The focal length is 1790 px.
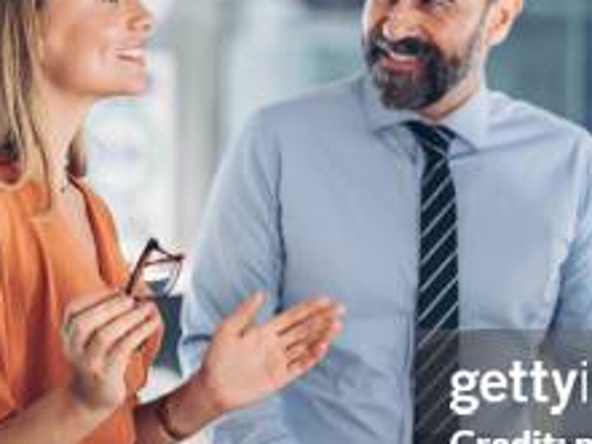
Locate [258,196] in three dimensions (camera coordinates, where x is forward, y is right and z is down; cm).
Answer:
(307, -6, -4)

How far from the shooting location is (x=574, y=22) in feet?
16.7

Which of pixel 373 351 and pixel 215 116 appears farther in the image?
pixel 215 116

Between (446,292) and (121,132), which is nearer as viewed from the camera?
(446,292)

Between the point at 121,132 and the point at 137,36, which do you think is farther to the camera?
the point at 121,132

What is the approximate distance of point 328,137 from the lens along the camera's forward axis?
310 centimetres

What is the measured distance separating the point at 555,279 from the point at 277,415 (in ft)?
1.76

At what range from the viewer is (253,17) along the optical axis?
602cm

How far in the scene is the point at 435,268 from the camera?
3.02 metres

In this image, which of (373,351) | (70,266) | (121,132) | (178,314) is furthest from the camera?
(121,132)

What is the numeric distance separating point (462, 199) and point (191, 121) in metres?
2.99

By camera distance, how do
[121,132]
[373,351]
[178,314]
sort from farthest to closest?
[121,132] > [178,314] > [373,351]

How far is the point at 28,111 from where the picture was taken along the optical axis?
2.49m

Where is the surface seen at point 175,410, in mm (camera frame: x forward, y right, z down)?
(2561, -173, 271)

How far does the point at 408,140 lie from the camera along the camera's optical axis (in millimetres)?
3084

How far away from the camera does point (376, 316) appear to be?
302 centimetres

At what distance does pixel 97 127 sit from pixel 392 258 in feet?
9.54

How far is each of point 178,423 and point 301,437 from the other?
54 centimetres

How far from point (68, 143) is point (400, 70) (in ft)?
2.23

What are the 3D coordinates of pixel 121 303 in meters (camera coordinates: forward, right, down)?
(2.17, -0.21, 0.10)

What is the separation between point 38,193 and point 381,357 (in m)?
0.79

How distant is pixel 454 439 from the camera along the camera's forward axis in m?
3.00

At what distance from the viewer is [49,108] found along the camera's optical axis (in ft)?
8.33
